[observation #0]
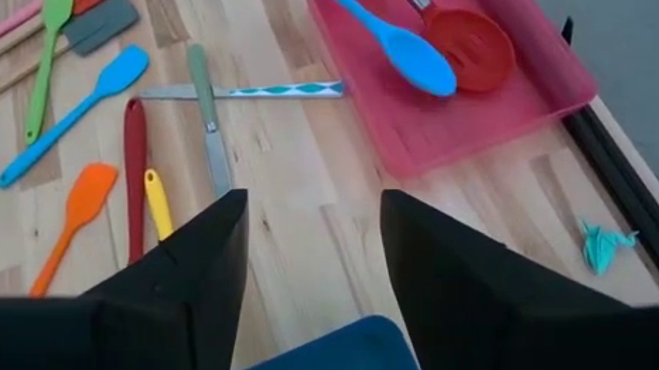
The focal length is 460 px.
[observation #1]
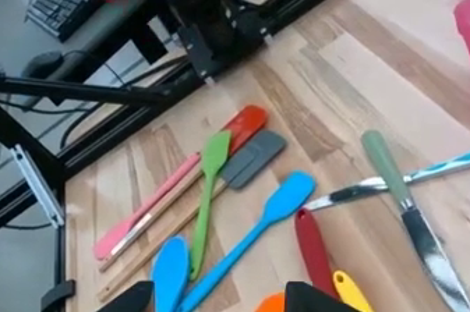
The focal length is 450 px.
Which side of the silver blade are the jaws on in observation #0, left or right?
right
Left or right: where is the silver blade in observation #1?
right
